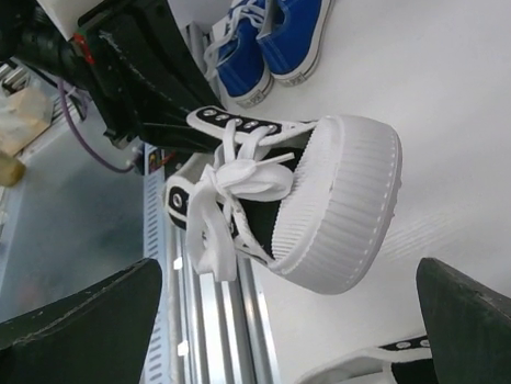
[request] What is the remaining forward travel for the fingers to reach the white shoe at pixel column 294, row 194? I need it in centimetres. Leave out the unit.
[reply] 5.5
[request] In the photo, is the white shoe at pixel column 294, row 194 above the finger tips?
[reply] yes
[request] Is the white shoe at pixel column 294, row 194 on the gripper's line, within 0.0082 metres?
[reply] no
